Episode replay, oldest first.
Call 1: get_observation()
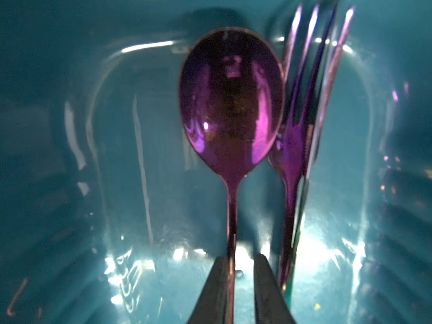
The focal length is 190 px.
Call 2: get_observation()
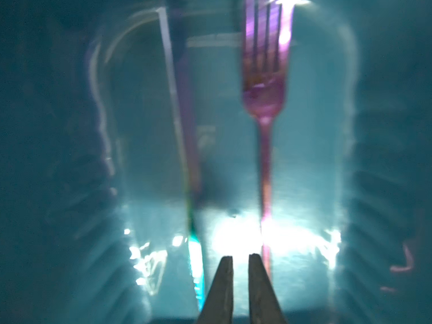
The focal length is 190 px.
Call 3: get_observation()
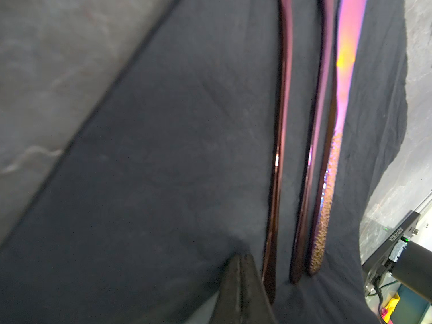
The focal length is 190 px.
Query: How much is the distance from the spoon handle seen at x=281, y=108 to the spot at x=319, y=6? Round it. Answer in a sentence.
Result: The vector from the spoon handle seen at x=281, y=108 to the spot at x=319, y=6 has a length of 4 centimeters.
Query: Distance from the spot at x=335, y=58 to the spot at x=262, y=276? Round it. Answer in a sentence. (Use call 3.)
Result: Between the spot at x=262, y=276 and the spot at x=335, y=58, the distance is 11 centimeters.
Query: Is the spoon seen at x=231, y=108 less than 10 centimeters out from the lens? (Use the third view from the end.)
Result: yes
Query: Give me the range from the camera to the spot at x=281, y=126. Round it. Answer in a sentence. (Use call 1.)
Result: The scene depth at the spot at x=281, y=126 is 8 centimeters.
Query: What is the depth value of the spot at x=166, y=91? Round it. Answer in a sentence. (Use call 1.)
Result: Relative to the camera, the spot at x=166, y=91 sits at a depth of 8 centimeters.
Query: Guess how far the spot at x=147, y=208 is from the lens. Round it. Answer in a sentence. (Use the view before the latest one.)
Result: The spot at x=147, y=208 is at a depth of 12 centimeters.
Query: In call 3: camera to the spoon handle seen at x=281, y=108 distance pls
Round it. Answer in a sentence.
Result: The depth of the spoon handle seen at x=281, y=108 is 7 centimeters.
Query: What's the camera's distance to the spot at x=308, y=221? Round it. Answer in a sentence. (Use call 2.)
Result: In camera coordinates, the spot at x=308, y=221 has a depth of 12 centimeters.
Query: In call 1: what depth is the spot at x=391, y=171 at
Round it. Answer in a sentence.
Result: The distance between the camera and the spot at x=391, y=171 comes out to 8 centimeters.
